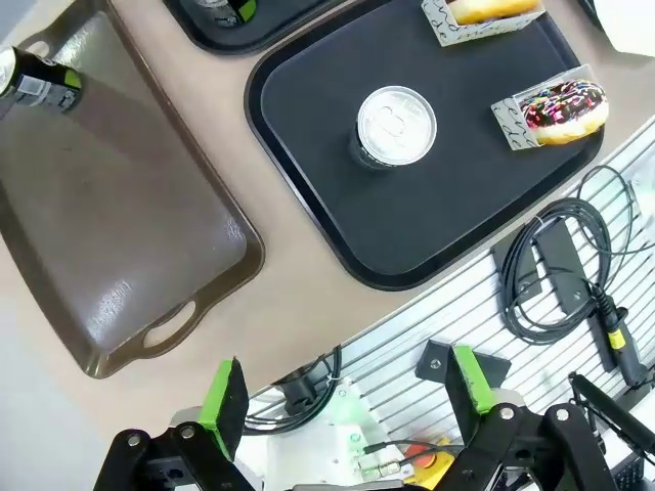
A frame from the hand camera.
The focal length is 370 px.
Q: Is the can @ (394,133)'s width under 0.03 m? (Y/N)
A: N
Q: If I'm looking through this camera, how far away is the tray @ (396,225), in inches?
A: I'd estimate 14.1 in.
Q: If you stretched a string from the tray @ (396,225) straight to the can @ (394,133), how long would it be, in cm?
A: ~14.4 cm
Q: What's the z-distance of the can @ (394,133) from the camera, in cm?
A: The can @ (394,133) sits about 22.5 cm away.
